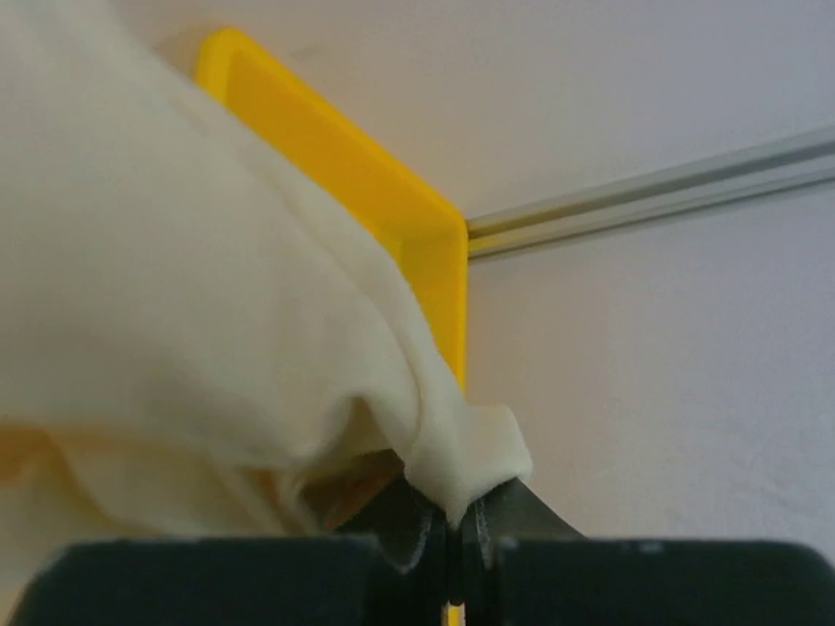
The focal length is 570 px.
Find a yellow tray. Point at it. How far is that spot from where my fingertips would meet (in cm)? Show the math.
Where the fingertips would meet: at (457, 431), depth: about 14.9 cm
Yellow tray: at (424, 232), depth: about 48.0 cm
Forward = object depth - fingertip depth = 48.0 - 14.9 = 33.1 cm
Right of the fingertips: about -3.2 cm
Down from the fingertips: about -12.1 cm
Straight-line distance = sqrt(forward^2 + right^2 + down^2) = sqrt(33.1^2 + (-3.2)^2 + (-12.1)^2) = 35.4 cm
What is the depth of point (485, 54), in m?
0.309
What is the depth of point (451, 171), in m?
0.421
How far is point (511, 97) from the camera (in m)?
0.341
